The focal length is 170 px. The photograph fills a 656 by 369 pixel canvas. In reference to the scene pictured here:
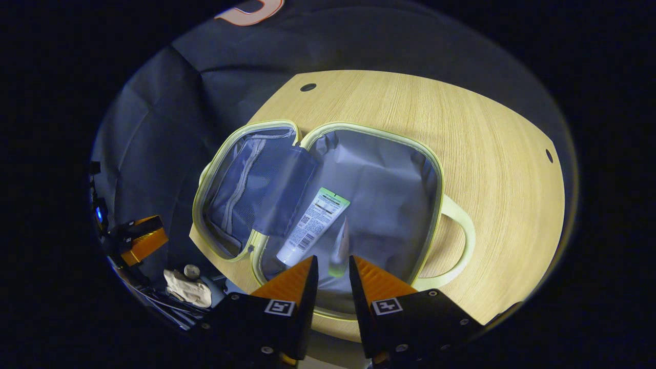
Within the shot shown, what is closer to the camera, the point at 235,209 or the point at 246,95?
the point at 235,209

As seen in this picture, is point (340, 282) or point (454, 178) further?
point (454, 178)

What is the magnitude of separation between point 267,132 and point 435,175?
1.147 ft

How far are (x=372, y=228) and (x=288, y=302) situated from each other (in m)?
0.202

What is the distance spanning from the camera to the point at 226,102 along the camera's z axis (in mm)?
578

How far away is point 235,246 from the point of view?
272 mm

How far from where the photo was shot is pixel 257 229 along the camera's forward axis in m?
0.223

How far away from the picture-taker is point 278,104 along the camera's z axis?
47.7cm

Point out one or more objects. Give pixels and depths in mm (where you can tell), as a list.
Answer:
- small green-capped tube (341,246)
- wooden table (492,154)
- pale green suitcase (435,169): 187 mm

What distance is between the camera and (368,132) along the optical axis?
0.803 ft

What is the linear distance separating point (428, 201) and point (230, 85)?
2.847ft

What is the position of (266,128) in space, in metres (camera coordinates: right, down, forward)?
(-0.142, -0.157, 0.338)

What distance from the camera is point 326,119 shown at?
1.265ft

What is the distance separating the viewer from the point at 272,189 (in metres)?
0.246

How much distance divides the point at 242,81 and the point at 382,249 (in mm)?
852

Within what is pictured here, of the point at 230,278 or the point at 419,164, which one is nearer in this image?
the point at 419,164

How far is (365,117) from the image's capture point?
35.3 centimetres

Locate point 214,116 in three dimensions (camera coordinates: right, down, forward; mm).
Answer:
(-587, -428, 620)
